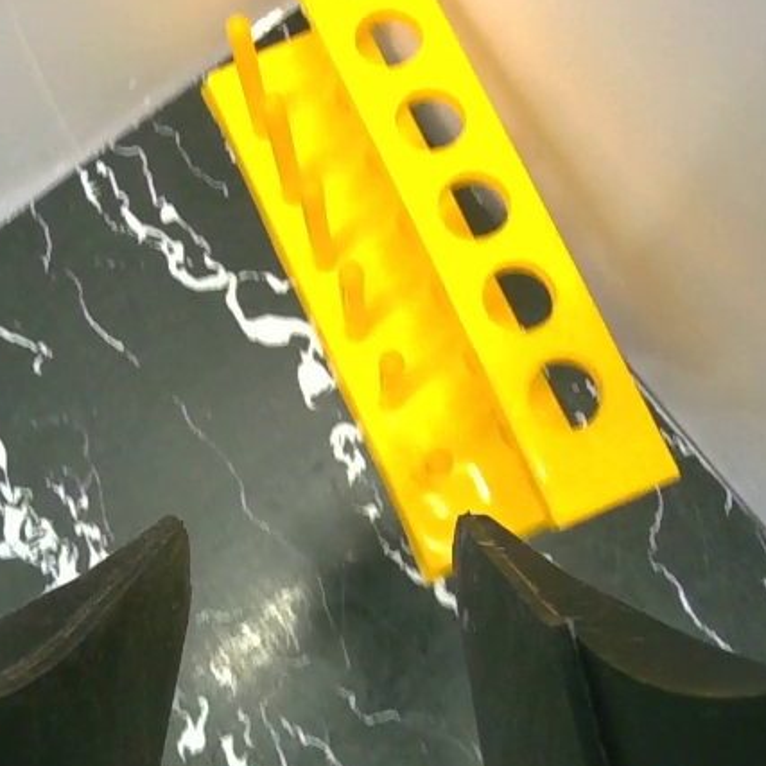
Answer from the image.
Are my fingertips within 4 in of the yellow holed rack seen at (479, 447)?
No
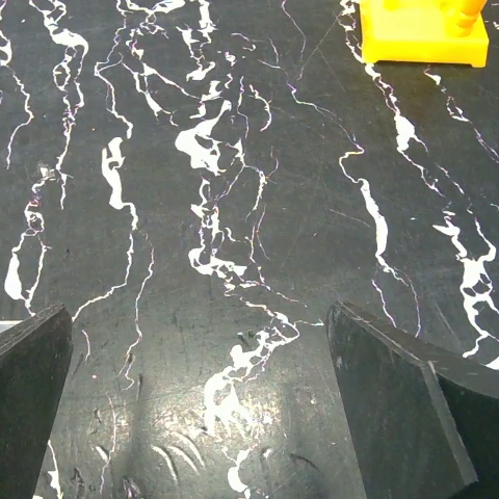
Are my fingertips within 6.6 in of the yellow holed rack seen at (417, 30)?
No
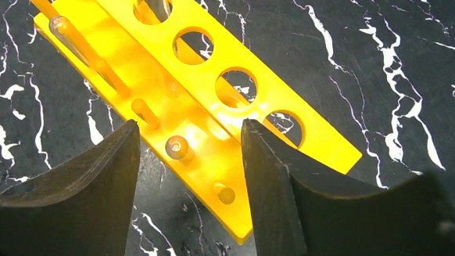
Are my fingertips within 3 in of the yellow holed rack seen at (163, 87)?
No
